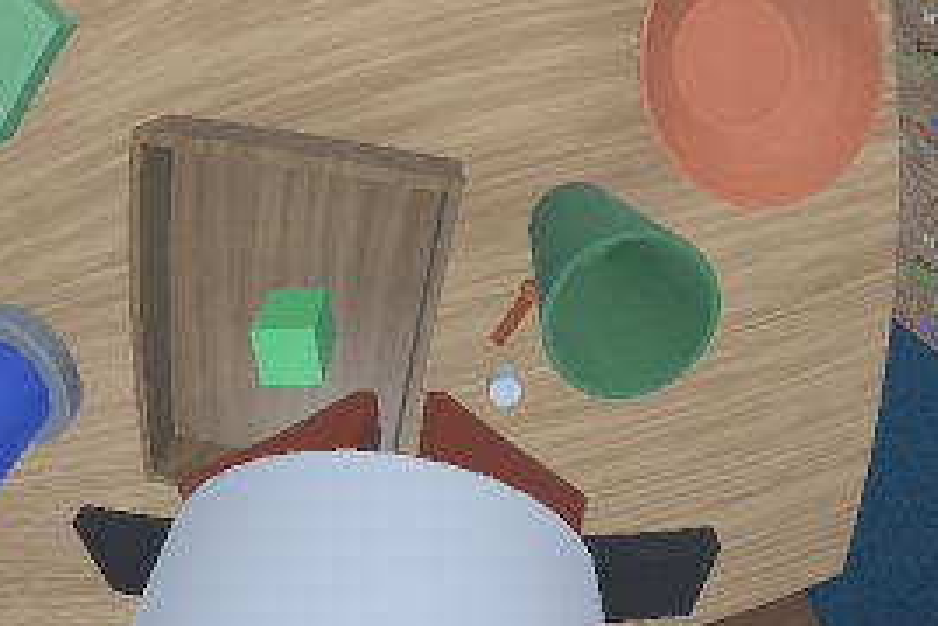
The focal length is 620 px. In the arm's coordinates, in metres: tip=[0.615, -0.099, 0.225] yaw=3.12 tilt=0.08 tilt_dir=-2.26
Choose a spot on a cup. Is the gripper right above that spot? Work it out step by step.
Cup: pixel (617, 295)
Spot straight below the gripper: (417, 211)
Gap right in the picture ≈ 0.089 m
Gap up in the picture ≈ -0.029 m
Picture right, in the arm's axes = (cos(yaw), sin(yaw)) = (cos(3.12), sin(3.12)) = (-1.000, 0.022)
Picture up, in the arm's axes = (-sin(yaw), cos(yaw)) = (-0.022, -1.000)
Move = gap right × picture right + gap up × picture up = 0.089 × (-1.000, 0.022) + (-0.029) × (-0.022, -1.000) = (-0.088, 0.031) m
New position = tip + move = (0.615, -0.099) + (-0.088, 0.031) = (0.527, -0.068) m
Distance to move = √((-0.088)² + 0.031²) = 0.093 m
Lined up (within 0.02 m)? 0.093 ≥ 0.02, so no
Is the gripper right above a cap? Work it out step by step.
Cap: pixel (505, 386)
Spot straight below the gripper: (417, 211)
Gap right in the picture ≈ 0.043 m
Gap up in the picture ≈ -0.090 m
Picture right, in the arm's axes = (cos(yaw), sin(yaw)) = (cos(3.12), sin(3.12)) = (-1.000, 0.022)
Picture up, in the arm's axes = (-sin(yaw), cos(yaw)) = (-0.022, -1.000)
Move = gap right × picture right + gap up × picture up = 0.043 × (-1.000, 0.022) + (-0.090) × (-0.022, -1.000) = (-0.041, 0.091) m
New position = tip + move = (0.615, -0.099) + (-0.041, 0.091) = (0.574, -0.008) m
Distance to move = √((-0.041)² + 0.091²) = 0.100 m
Lined up (within 0.02 m)? 0.100 ≥ 0.02, so no
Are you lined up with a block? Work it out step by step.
Block: pixel (295, 337)
Spot straight below the gripper: (417, 211)
Gap right in the picture ≈ -0.053 m
Gap up in the picture ≈ -0.042 m
Picture right, in the arm's axes = (cos(yaw), sin(yaw)) = (cos(3.12), sin(3.12)) = (-1.000, 0.022)
Picture up, in the arm's axes = (-sin(yaw), cos(yaw)) = (-0.022, -1.000)
Move = gap right × picture right + gap up × picture up = -0.053 × (-1.000, 0.022) + (-0.042) × (-0.022, -1.000) = (0.054, 0.041) m
New position = tip + move = (0.615, -0.099) + (0.054, 0.041) = (0.669, -0.058) m
Distance to move = √(0.054² + 0.041²) = 0.068 m
Lined up (within 0.02 m)? 0.068 ≥ 0.02, so no
